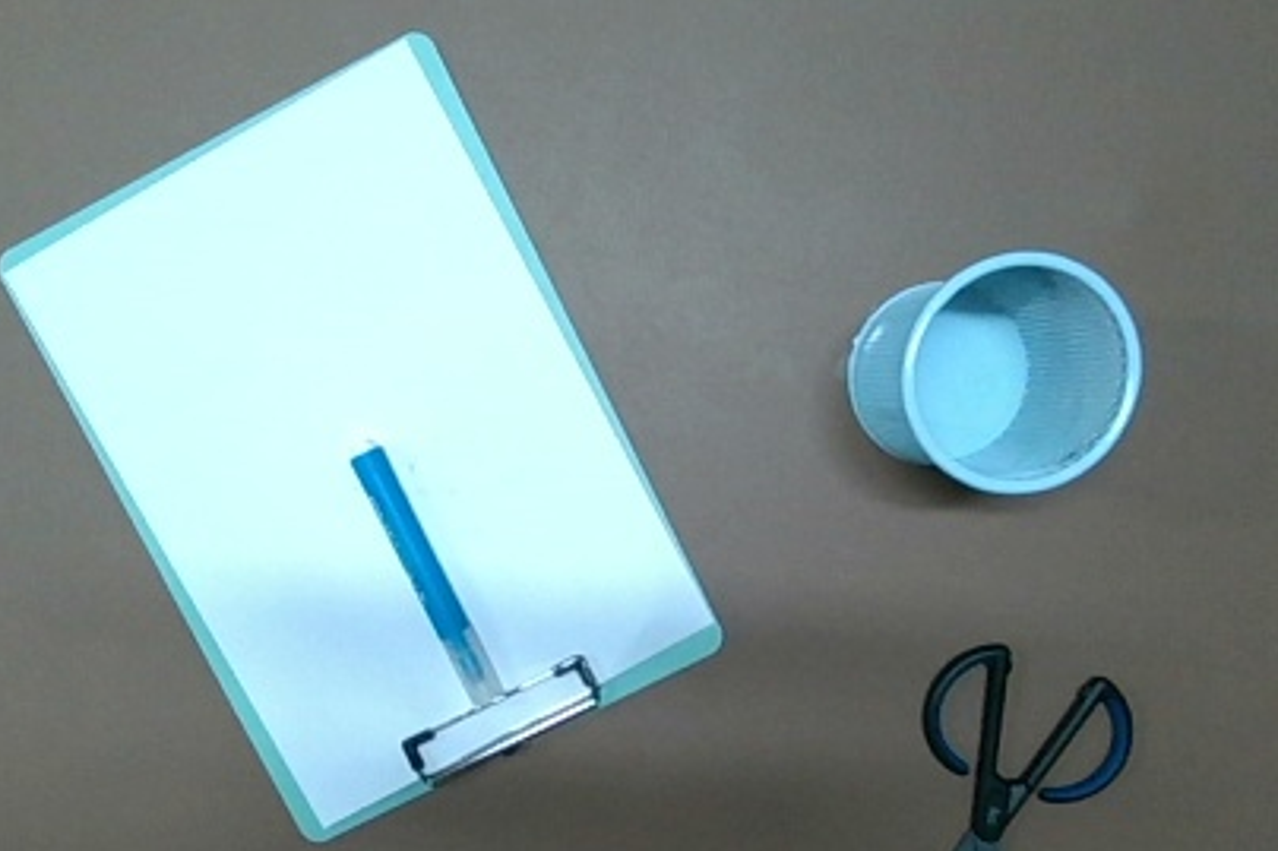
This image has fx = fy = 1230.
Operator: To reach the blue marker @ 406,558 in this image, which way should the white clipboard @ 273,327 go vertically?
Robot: Down
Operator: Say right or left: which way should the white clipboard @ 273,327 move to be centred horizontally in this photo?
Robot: Right
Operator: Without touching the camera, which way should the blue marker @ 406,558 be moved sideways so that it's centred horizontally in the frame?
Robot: Right
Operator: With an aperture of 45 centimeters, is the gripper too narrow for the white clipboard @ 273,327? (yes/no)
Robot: No
